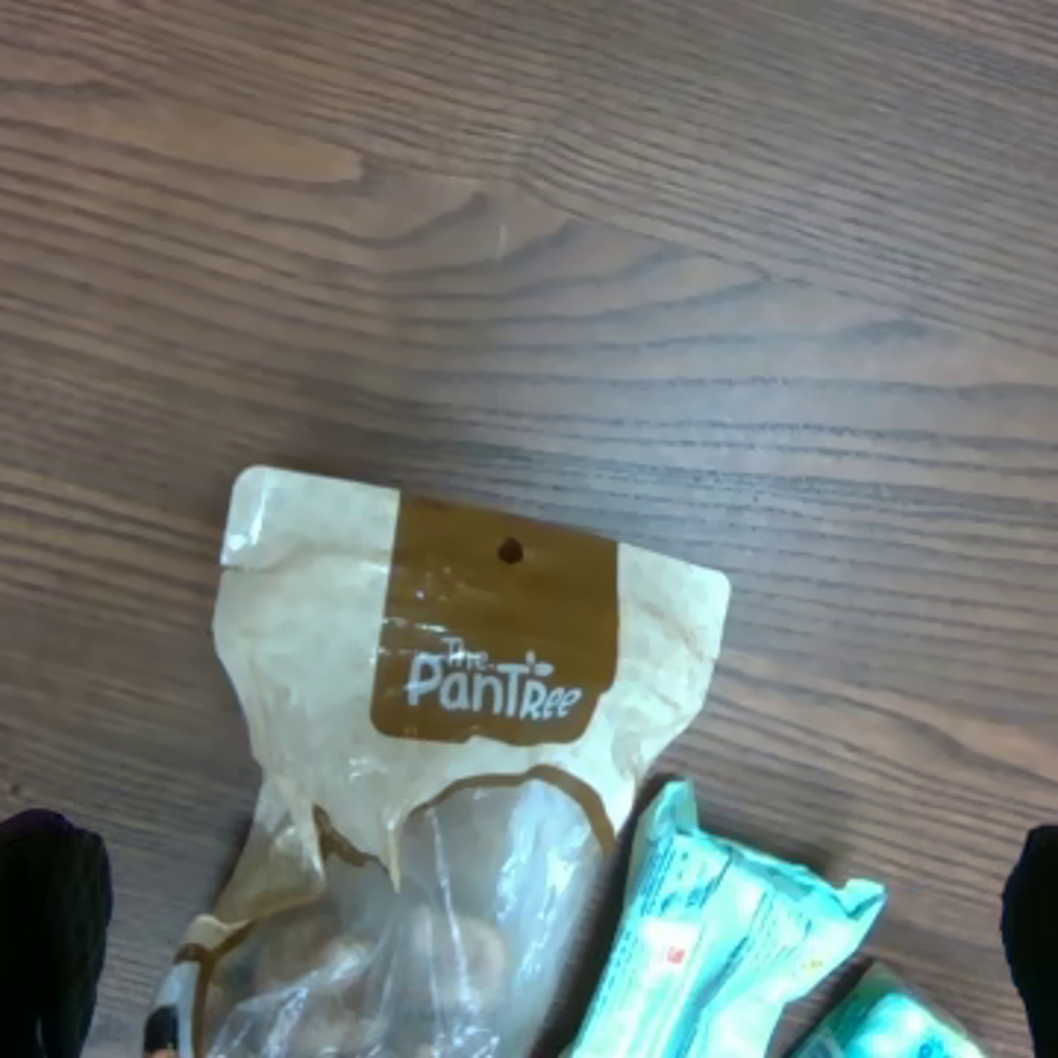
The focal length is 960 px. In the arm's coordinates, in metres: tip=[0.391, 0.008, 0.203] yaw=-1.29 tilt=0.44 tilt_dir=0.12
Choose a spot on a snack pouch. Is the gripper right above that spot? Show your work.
Snack pouch: at (468, 648)
Going straight down, the gripper lands at: (499, 647)
Error right in the picture ≈ -0.008 m
Error up in the picture ≈ 0.000 m
Picture right, in the arm's axes = (cos(yaw), sin(yaw)) = (cos(-1.29), sin(-1.29)) = (0.277, -0.961)
Picture up, in the arm's axes = (-sin(yaw), cos(yaw)) = (0.961, 0.277)
Move = error right · picture right + error up · picture up = -0.008 · (0.277, -0.961) + 0.000 · (0.961, 0.277) = (-0.002, 0.008) m
Goal = tip + move = (0.391, 0.008) + (-0.002, 0.008) = (0.389, 0.016) m
Length of the move = √((-0.002)² + 0.008²) = 0.008 m
Lined up (within 0.02 m)? 0.008 < 0.02, so yes
